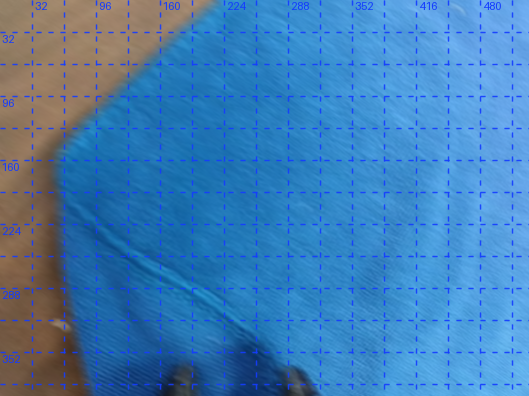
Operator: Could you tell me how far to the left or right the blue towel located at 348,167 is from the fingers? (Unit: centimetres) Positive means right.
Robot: 3.5
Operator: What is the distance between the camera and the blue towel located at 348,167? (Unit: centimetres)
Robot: 11.7
